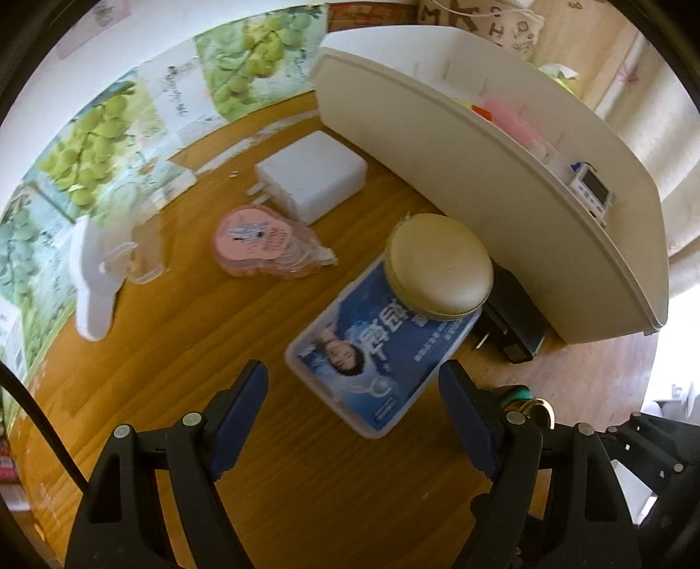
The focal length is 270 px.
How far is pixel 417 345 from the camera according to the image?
0.382 feet

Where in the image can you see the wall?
[109, 131]

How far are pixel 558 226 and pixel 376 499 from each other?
0.176m

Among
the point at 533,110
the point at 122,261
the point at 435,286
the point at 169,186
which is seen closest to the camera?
the point at 435,286

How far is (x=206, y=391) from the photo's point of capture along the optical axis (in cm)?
13.5

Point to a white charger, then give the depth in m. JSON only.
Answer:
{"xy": [313, 174], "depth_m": 0.153}

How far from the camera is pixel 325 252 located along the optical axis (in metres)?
0.155

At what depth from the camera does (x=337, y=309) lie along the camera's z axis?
12.1cm

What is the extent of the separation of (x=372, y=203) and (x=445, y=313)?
0.352ft

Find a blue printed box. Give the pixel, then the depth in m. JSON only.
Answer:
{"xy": [376, 363], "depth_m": 0.113}

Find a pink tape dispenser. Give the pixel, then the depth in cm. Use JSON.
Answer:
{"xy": [262, 243], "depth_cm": 15.0}

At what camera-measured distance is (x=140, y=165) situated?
197 millimetres

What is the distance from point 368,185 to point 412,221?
0.084 metres

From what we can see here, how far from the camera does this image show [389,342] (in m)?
0.116

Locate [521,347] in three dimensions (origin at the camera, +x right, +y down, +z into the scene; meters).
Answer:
(0.098, 0.031, 0.131)

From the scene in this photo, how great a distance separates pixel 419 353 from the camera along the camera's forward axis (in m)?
0.116

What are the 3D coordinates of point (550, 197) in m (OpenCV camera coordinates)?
(0.096, -0.046, 0.097)

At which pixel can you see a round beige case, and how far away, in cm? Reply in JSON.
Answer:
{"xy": [439, 262], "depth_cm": 11.4}

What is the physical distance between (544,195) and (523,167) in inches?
0.68

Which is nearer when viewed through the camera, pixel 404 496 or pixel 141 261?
pixel 404 496

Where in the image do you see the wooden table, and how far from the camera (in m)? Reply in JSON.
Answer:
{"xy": [174, 350], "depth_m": 0.142}

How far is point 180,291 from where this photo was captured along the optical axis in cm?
15.6

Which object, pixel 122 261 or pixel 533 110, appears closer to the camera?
pixel 122 261
